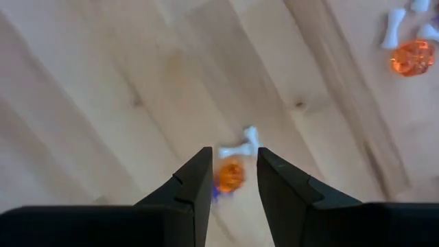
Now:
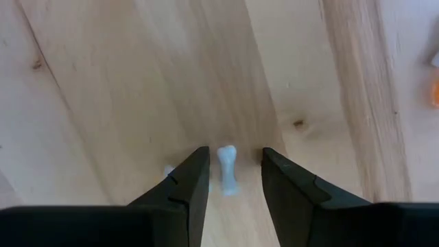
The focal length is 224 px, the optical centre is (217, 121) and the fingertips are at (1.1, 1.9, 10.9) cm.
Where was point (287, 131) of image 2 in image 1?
[293, 111]
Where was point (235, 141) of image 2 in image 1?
[257, 123]
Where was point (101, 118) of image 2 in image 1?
[176, 126]
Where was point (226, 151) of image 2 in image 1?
[250, 131]
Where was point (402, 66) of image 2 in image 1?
[362, 52]
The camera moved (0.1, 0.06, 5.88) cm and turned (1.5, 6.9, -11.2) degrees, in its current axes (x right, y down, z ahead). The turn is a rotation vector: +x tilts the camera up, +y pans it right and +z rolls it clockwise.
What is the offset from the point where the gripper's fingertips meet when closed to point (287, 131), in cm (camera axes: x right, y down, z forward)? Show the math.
Match in image 1: (293, 111)
Lens distortion: small, but the point shifts too little to triangulate reliably
Depth by eye ≈ 10.6 cm
Right of the camera = (x - centre x) * depth / focal length = (287 - 217) * 10.6 / 224 = 3.3 cm
Down from the camera = (y - centre y) * depth / focal length = (131 - 121) * 10.6 / 224 = 0.5 cm
Offset = (right, down, depth) - fingertips = (3.3, 0.5, 10.6) - (1.1, 1.9, 10.9) = (2.2, -1.4, -0.3) cm
Between the fingers? maybe
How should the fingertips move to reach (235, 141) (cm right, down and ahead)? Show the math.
Match in image 1: (257, 123)
Lens distortion: small
Without the rotation = (257, 123) rotated by (-1.5, -6.9, 11.2) degrees = (228, 134)
Disparity in x = 228 - 235 = -7 px, too small to triangulate
Depth by eye ≈ 10.6 cm
Right of the camera = (x - centre x) * depth / focal length = (235 - 217) * 10.6 / 224 = 0.9 cm
Down from the camera = (y - centre y) * depth / focal length = (141 - 121) * 10.6 / 224 = 0.9 cm
Offset = (right, down, depth) - fingertips = (0.9, 0.9, 10.6) - (1.1, 1.9, 10.9) = (-0.2, -1.0, -0.3) cm
Between the fingers? yes
